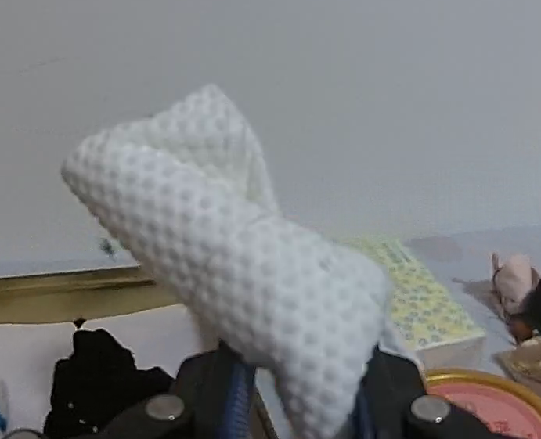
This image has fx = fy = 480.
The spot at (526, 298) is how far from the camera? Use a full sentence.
The spot at (526, 298) is at a depth of 33.6 centimetres.
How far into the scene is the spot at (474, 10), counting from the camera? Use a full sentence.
The depth at the spot at (474, 10) is 41.4 centimetres.
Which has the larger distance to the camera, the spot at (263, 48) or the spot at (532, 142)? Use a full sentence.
Of the spot at (263, 48) and the spot at (532, 142), the more distant from the viewpoint is the spot at (532, 142).
